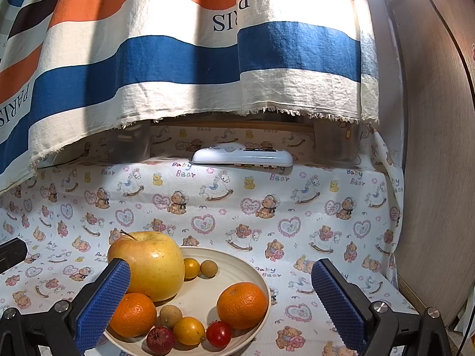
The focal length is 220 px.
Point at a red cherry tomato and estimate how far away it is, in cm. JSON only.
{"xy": [218, 334], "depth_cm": 16.6}
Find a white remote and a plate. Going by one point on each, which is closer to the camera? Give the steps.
White remote: at (230, 152), depth ≈ 29.8 cm
Plate: at (196, 299), depth ≈ 23.7 cm
Depths: 23.7 < 29.8
Closer to the camera: plate
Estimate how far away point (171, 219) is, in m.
0.329
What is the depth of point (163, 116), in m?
0.253
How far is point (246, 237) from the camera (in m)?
0.332
